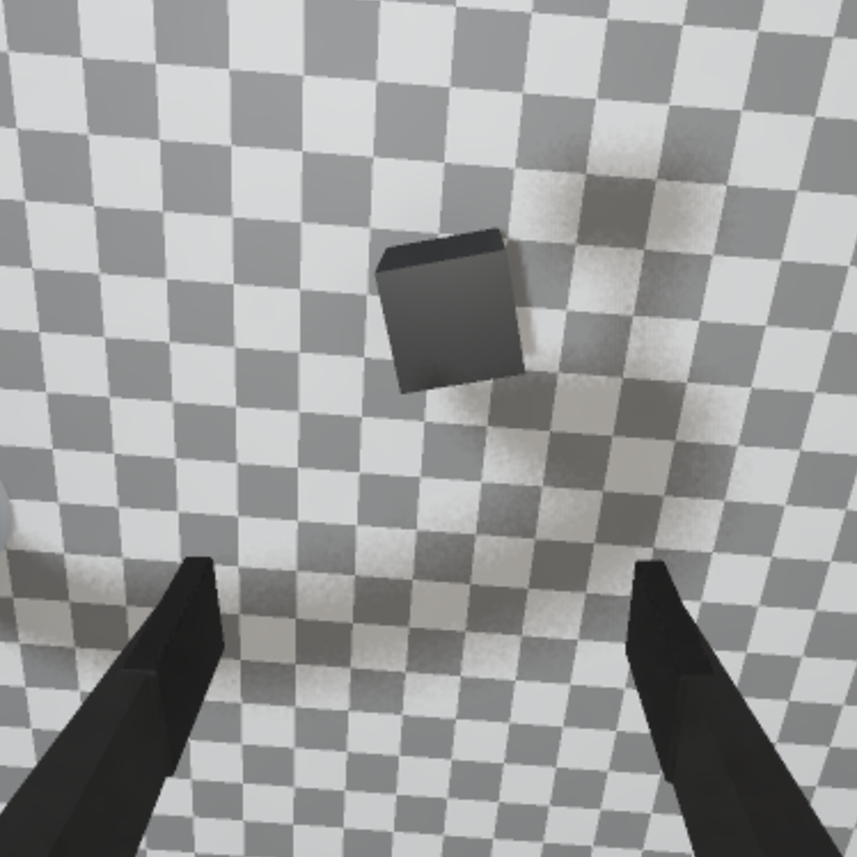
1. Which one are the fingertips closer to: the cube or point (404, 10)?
the cube
